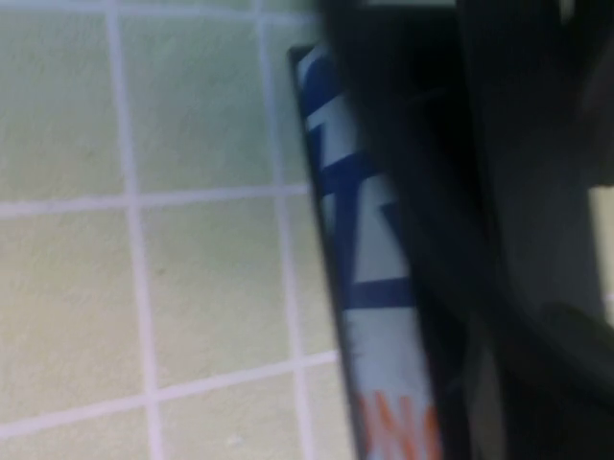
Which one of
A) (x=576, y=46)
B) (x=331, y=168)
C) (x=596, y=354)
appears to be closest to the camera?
(x=596, y=354)

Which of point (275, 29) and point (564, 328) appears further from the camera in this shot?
point (275, 29)

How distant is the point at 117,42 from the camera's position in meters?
0.15

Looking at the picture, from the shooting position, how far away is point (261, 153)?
163 millimetres

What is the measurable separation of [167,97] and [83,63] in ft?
0.07

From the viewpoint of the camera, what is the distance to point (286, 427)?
0.518ft

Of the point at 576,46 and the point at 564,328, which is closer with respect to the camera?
the point at 564,328

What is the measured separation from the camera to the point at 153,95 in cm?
15.2

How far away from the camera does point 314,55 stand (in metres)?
0.16

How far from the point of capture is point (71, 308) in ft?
0.45

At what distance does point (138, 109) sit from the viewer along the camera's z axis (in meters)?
0.15

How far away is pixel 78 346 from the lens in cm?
13.8

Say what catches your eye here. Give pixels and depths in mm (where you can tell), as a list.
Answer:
- green cloth (144,191): 148 mm
- case (370,288)

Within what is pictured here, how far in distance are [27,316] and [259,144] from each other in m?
0.07

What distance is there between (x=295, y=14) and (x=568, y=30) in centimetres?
7.6

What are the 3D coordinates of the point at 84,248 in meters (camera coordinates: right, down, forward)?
(-0.053, 0.002, 0.141)

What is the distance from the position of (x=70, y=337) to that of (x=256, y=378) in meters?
0.05

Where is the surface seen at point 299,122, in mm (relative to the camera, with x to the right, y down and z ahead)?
(-2, -35, 169)
